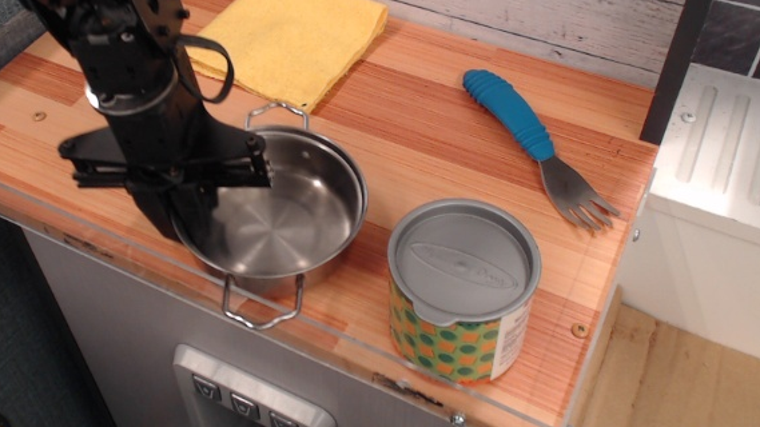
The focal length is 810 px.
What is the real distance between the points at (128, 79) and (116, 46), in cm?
1.9
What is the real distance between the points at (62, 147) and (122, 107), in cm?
6.9
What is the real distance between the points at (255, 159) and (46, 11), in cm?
11.9
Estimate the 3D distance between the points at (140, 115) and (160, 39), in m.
0.036
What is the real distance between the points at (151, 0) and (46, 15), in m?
0.045
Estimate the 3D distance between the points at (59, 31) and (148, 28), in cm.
4.1
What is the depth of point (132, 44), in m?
0.330
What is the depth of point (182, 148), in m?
0.384
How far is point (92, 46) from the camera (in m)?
0.331
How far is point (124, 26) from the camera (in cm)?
33.0
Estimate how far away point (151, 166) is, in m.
0.385
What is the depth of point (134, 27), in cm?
32.9
